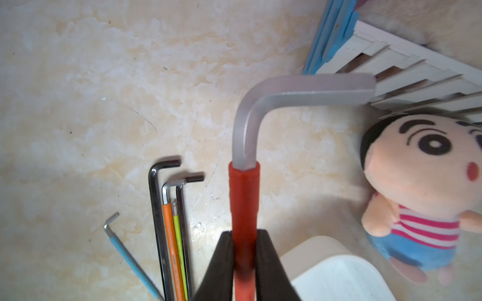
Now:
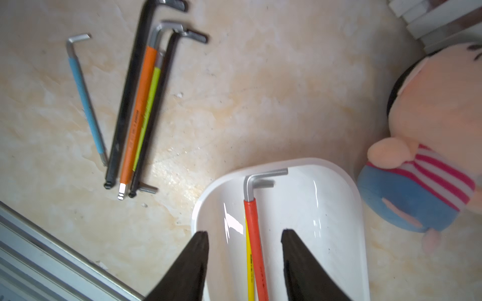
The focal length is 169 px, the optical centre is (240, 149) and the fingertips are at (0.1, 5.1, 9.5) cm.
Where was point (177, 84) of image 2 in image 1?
[194, 217]
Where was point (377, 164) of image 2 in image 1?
[373, 233]
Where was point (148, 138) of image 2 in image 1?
[188, 271]
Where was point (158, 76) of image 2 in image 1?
[178, 221]
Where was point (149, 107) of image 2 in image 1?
[180, 247]
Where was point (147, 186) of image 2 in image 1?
out of view
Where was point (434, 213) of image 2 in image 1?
[435, 257]
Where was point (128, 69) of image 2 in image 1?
[154, 225]
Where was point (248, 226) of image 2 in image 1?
out of view
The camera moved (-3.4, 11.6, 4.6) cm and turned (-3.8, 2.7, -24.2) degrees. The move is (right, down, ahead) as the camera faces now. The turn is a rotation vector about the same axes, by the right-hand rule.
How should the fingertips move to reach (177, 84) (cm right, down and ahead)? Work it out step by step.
Match in image 1: (194, 217)
Lens distortion: small, but non-square pixels can throw off triangulation
Depth ≈ 21.0 cm
Right of the camera ≈ -7.8 cm
Down from the camera ≈ -7.6 cm
Offset = (right, down, depth) - fingertips = (-7.8, -7.6, 21.0) - (0.1, 5.1, 9.5) = (-7.9, -12.7, 11.5) cm
Would closing now pinch that exact spot? no
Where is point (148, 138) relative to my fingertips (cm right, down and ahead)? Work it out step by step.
Match in image 1: (188, 271)
Lens distortion: small, but non-square pixels can throw off triangulation
Depth ≈ 20.6 cm
Right of the camera = (x - centre x) · depth / focal length = (148 - 240) · 20.6 / 169 = -11.2 cm
Down from the camera = (y - centre y) · depth / focal length = (138 - 149) · 20.6 / 169 = -1.3 cm
Offset = (right, down, depth) - fingertips = (-11.2, -1.3, 20.6) - (0.1, 5.1, 9.5) = (-11.3, -6.4, 11.1) cm
Would closing now pinch that exact spot? no
